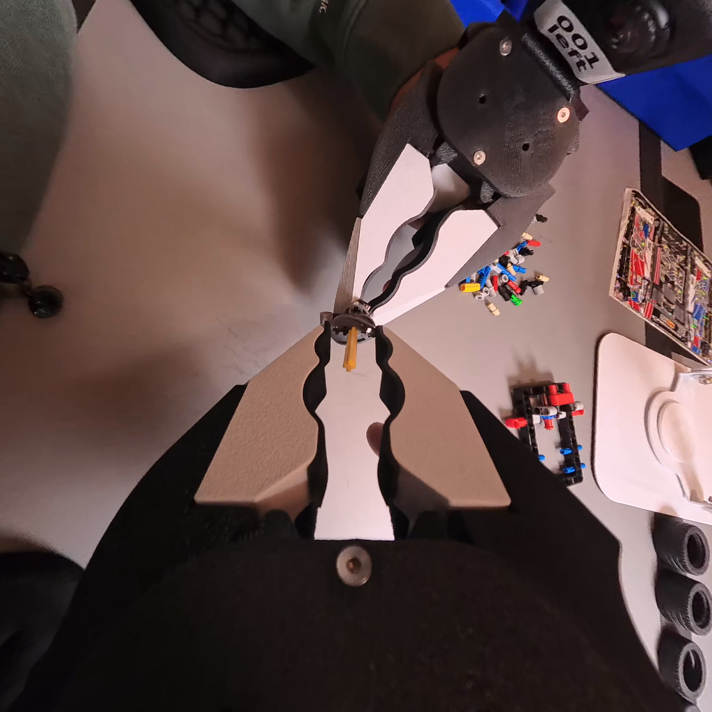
Prompt: The point at (x=576, y=428) vs the point at (x=447, y=164): is the first one farther from the camera? Reply YES or NO.
Response: YES

Prompt: I want to know how far the point at (x=659, y=385) is from the camera. Measure in inches.
Response: about 13.0 inches

Prompt: Find the distance between the point at (x=55, y=34) and the camera. Measure in inches.
Response: about 6.2 inches

Prompt: From the camera's point of view, is the point at (x=688, y=138) or the point at (x=506, y=191) farther away?
Response: the point at (x=688, y=138)

Prompt: How far off is the point at (x=6, y=609) from whoever took this picture, in inches?
Response: about 4.9 inches

Prompt: Please determine how far apart the point at (x=447, y=164) and the point at (x=576, y=428) are. Measure in inches.
Response: about 10.3 inches

Prompt: Please determine how far apart the point at (x=659, y=385) and the point at (x=55, y=34) are. Measure in inches.
Response: about 22.0 inches

